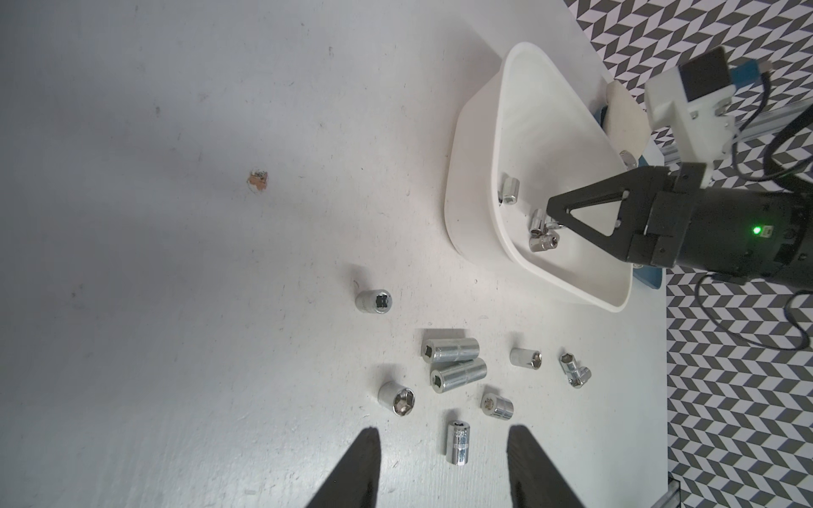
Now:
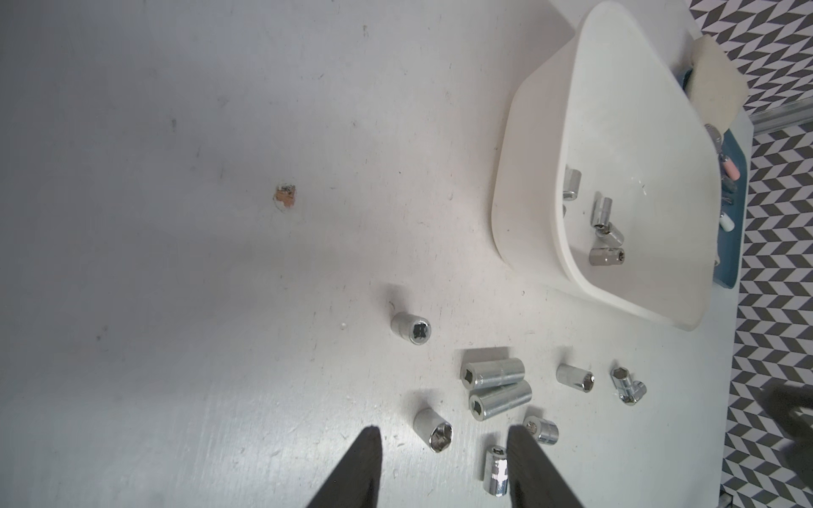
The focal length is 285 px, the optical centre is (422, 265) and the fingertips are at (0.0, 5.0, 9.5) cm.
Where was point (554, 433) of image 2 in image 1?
[509, 408]
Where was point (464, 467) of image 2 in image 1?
[428, 441]
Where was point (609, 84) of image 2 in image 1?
[535, 108]
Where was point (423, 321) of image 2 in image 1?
[384, 293]
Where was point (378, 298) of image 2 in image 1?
[343, 277]
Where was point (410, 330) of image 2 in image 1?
[373, 301]
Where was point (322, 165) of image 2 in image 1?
[292, 157]
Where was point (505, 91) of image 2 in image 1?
[453, 109]
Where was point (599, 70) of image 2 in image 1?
[526, 96]
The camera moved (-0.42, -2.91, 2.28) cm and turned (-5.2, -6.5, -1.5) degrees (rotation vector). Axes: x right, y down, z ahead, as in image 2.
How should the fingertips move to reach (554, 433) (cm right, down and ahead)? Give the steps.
Match in image 1: (509, 408)
Lens distortion: small
Corrected for the turn = (509, 408) rotated by (5.2, 6.5, 1.5) degrees = (538, 385)
Parallax in y = 385 - 433 = -48 px
Pixels from centre = 385 - 265 = 120 px
Depth = (focal length * move down - pixels from centre * move ahead) / parallax = (285 * (-2.91) - 120 * 2.28) / (-48) = (-829.35 - 273.6) / (-48) = -1102.95 / (-48) = 23.0 cm
Right of the camera: about 10.5 cm
Down from the camera: about 12.7 cm
From the fingertips = (right, down, depth) - fingertips = (10.5, 12.7, 23.0) - (0.0, 5.0, 9.5) = (10.5, 7.7, 13.5) cm
Between the fingers? no
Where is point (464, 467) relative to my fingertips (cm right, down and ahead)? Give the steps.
Match in image 1: (428, 441)
Lens distortion: small
Corrected for the turn = (428, 441) rotated by (5.2, 6.5, 1.5) degrees = (455, 409)
Parallax in y = 409 - 467 = -58 px
Pixels from centre = 409 - 265 = 144 px
Depth = (focal length * move down - pixels from centre * move ahead) / parallax = (285 * (-2.91) - 144 * 2.28) / (-58) = (-829.35 - 328.32) / (-58) = -1157.67 / (-58) = 20.0 cm
Right of the camera: about 2.9 cm
Down from the camera: about 13.3 cm
From the fingertips = (right, down, depth) - fingertips = (2.9, 13.3, 20.0) - (0.0, 5.0, 9.5) = (2.9, 8.3, 10.5) cm
Between the fingers? no
